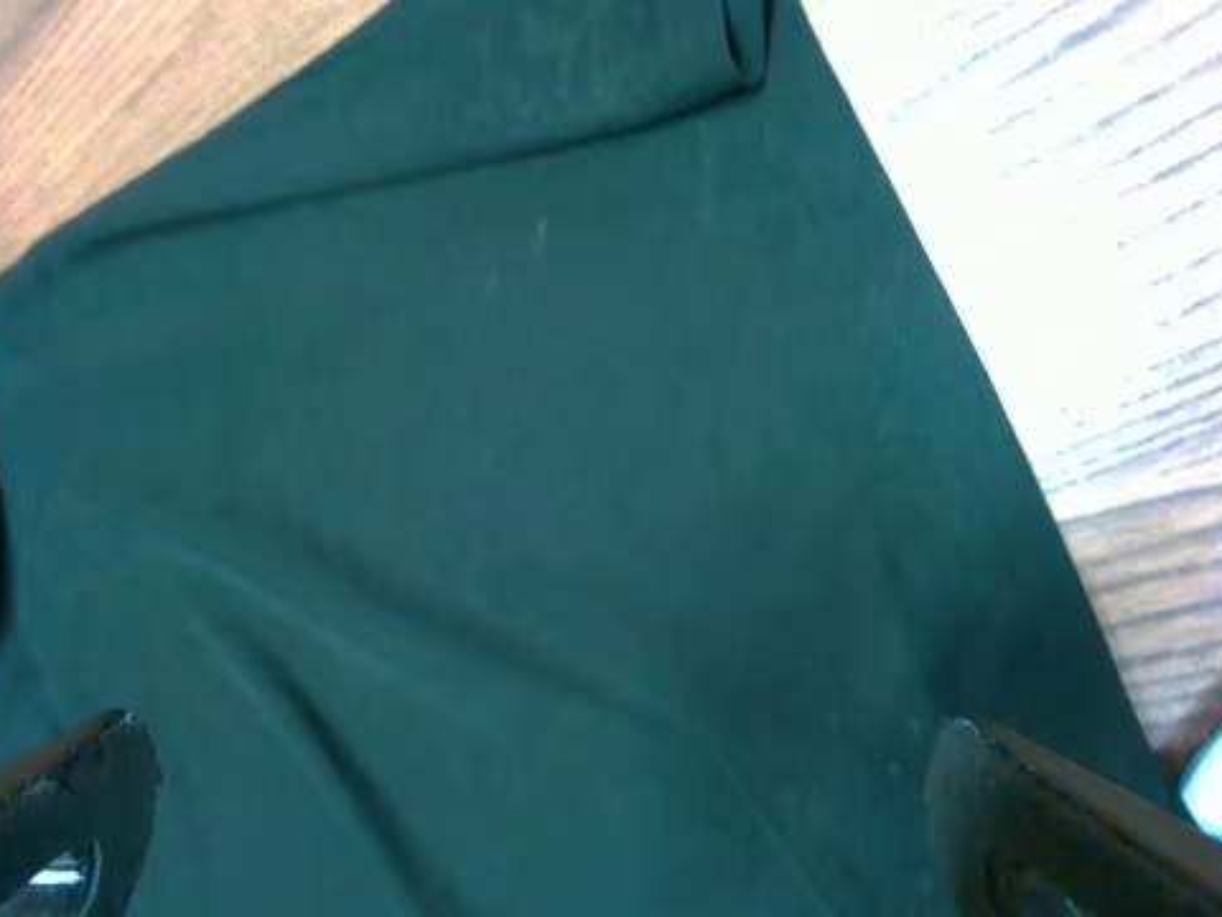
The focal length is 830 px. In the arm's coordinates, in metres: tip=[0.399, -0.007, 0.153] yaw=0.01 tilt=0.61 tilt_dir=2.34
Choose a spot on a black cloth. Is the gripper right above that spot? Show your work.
Black cloth: at (464, 469)
Spot straight below the gripper: (782, 575)
Offset right in the image ≈ -0.109 m
Offset up in the image ≈ 0.029 m
Image right, in the arm's axes = (cos(yaw), sin(yaw)) = (cos(0.01), sin(0.01)) = (1.000, 0.010)
Image up, in the arm's axes = (-sin(yaw), cos(yaw)) = (-0.010, 1.000)
Move = offset right × image right + offset up × image up = -0.109 × (1.000, 0.010) + 0.029 × (-0.010, 1.000) = (-0.109, 0.028) m
New position = tip + move = (0.399, -0.007) + (-0.109, 0.028) = (0.290, 0.021) m
Length of the move = √((-0.109)² + 0.028²) = 0.113 m
Lined up (within 0.02 m)? 0.113 ≥ 0.02, so no
